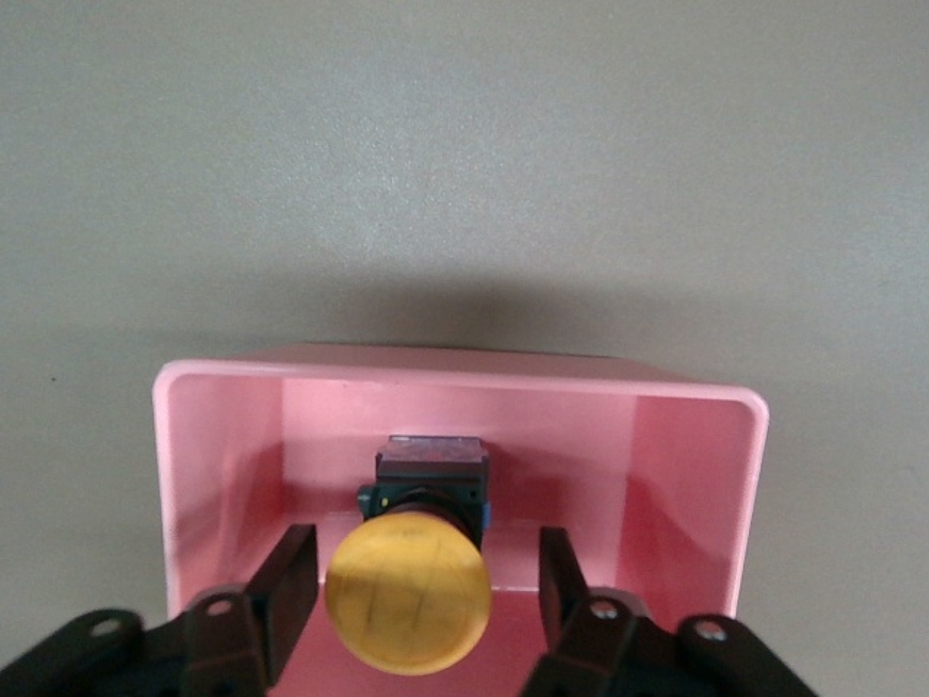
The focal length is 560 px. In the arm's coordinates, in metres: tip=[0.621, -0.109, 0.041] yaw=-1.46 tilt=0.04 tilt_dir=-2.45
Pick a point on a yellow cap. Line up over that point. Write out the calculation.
Yellow cap: at (408, 612)
Spot straight below the gripper: (431, 555)
Error right in the picture ≈ -0.004 m
Error up in the picture ≈ 0.007 m (measured parallel to the ground, though from here the point appears below the landing spot)
Picture right, in the arm's axes = (cos(yaw), sin(yaw)) = (cos(-1.46), sin(-1.46)) = (0.111, -0.994)
Picture up, in the arm's axes = (-sin(yaw), cos(yaw)) = (0.994, 0.111)
Move = error right * picture right + error up * picture up = -0.004 * (0.111, -0.994) + 0.007 * (0.994, 0.111) = (0.007, 0.005) m
Target = tip + move = (0.621, -0.109) + (0.007, 0.005) = (0.628, -0.104) m
Distance to move = sqrt(0.007^2 + 0.005^2) = 0.009 m
Lined up already (within 0.02 m)? 0.009 < 0.02, so yes
